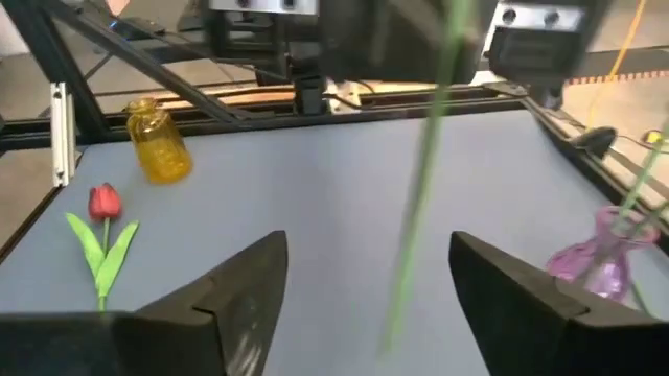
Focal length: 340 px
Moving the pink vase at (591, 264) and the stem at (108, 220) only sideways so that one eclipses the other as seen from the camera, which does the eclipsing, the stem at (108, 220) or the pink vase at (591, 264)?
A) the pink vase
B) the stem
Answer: A
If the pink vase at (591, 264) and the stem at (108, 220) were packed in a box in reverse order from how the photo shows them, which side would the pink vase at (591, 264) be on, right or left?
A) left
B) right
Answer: A
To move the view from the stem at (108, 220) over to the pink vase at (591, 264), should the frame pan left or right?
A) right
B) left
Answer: A
